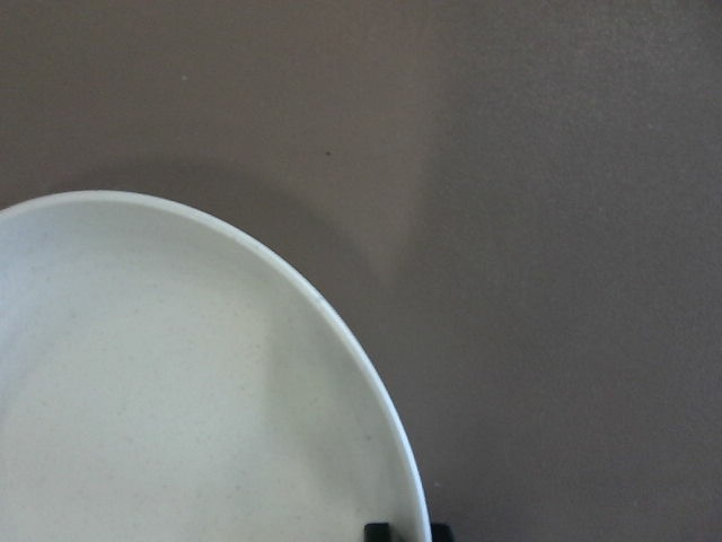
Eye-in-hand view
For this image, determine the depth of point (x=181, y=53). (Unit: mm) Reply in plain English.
From the lens, point (x=181, y=53) is about 174 millimetres away.
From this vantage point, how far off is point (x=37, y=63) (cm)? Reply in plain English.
Point (x=37, y=63) sits 18.7 centimetres from the camera.
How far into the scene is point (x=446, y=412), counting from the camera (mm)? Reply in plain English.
From the viewpoint of this photo, point (x=446, y=412) is 156 millimetres away.
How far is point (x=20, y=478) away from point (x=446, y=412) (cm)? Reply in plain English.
The distance from point (x=20, y=478) to point (x=446, y=412) is 15.4 centimetres.
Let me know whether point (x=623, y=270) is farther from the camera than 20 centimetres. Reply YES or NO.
NO.
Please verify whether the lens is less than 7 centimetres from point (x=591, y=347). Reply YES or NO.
NO.
